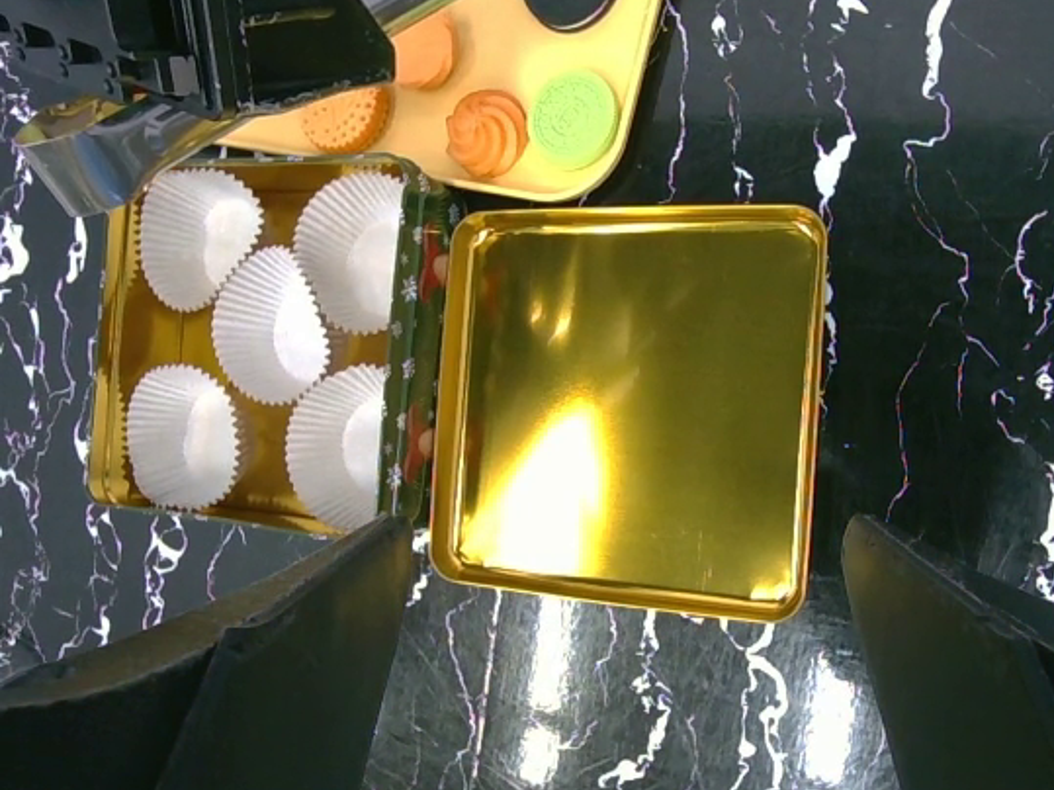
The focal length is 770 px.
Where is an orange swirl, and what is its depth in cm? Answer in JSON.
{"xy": [489, 135], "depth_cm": 35.5}
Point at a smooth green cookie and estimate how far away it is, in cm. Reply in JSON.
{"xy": [575, 106], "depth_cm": 34.7}
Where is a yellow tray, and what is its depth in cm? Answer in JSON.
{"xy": [632, 364], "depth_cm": 34.8}
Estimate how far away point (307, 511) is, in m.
0.363
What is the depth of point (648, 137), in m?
0.349
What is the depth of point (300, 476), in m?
0.358
